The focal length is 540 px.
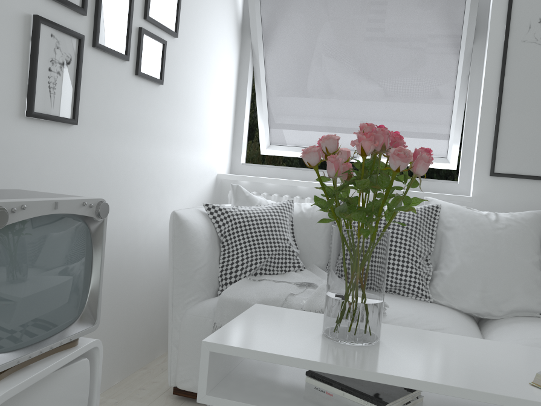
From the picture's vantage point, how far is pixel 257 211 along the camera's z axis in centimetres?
247

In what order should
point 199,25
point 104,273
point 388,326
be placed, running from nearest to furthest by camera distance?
point 388,326 → point 104,273 → point 199,25

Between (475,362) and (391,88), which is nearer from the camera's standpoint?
(475,362)

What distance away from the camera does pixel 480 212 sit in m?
2.55

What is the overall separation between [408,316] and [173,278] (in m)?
0.94

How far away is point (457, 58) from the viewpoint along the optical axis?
303 centimetres

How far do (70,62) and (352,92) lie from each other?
1.94 meters

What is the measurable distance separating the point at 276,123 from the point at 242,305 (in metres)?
1.79

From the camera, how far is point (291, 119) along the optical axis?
3.53 m

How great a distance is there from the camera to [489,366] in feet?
4.45

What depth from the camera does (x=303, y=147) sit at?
3617 mm

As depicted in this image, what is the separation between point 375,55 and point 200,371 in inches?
92.4

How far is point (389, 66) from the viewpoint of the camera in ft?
10.4

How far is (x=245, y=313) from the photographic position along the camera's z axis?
1659 mm

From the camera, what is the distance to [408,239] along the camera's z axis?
7.96 feet

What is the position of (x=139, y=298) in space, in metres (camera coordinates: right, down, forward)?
(-0.59, 0.43, 2.42)

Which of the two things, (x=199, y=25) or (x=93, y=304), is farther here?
(x=199, y=25)

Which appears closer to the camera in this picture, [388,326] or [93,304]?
[93,304]

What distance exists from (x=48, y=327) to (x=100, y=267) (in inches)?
8.1

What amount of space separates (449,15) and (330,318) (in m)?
2.15

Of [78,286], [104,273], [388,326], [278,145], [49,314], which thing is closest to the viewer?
[49,314]

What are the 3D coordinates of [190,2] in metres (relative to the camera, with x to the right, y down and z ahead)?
(-0.39, -0.97, 2.60)

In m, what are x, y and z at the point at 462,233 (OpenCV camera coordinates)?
(0.87, 0.14, 2.41)
